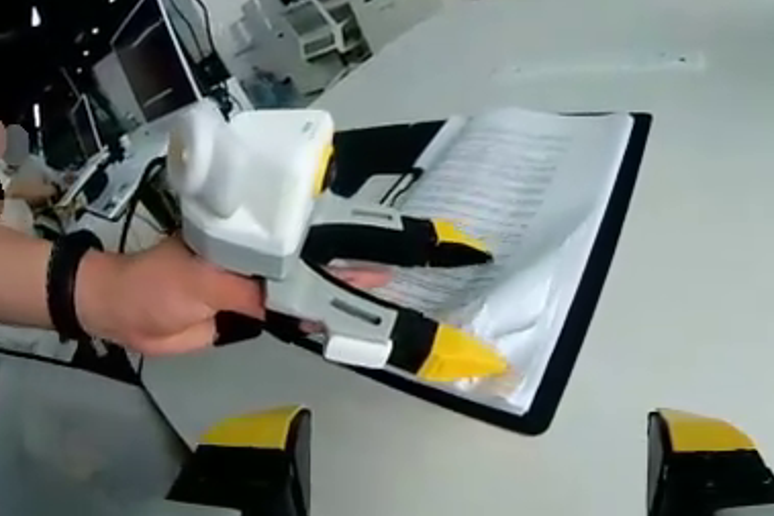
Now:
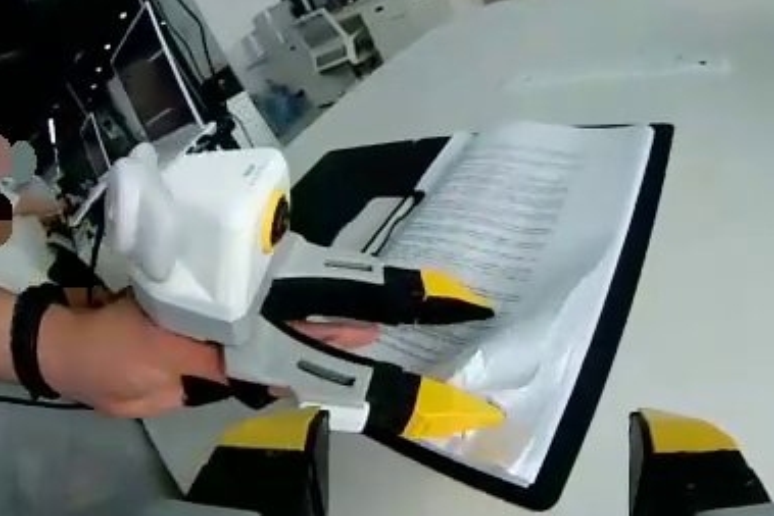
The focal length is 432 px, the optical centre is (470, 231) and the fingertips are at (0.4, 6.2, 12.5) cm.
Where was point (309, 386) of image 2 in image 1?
[340, 321]
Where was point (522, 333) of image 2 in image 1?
[518, 285]
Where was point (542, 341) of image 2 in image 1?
[534, 293]
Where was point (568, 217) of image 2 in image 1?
[556, 191]
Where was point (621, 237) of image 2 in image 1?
[602, 208]
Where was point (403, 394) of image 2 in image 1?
[421, 336]
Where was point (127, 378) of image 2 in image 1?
[168, 313]
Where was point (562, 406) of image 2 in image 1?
[552, 346]
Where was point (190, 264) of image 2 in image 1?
[249, 203]
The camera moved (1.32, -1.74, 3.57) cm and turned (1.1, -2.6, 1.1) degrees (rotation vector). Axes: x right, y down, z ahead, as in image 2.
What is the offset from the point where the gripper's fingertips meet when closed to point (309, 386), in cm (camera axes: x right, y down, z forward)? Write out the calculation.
Same point in image 1: (340, 321)
Lens distortion: too large to triangulate
Depth by eye ≈ 16.4 cm
Right of the camera ≈ -6.7 cm
Down from the camera ≈ 6.5 cm
Offset = (right, down, depth) − fingertips = (-6.7, 6.5, 16.4) − (0.4, 6.2, 12.5) = (-7.1, 0.3, 3.9) cm
If I closed now, would that point be between the fingertips? no
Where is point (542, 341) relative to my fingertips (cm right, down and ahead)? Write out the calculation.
Same point in image 1: (534, 293)
Lens distortion: too large to triangulate
Depth by eye ≈ 22.3 cm
Right of the camera ≈ 3.8 cm
Down from the camera ≈ 5.9 cm
Offset = (right, down, depth) − fingertips = (3.8, 5.9, 22.3) − (0.4, 6.2, 12.5) = (3.4, -0.3, 9.8) cm
If I closed now, would that point be between the fingertips? no
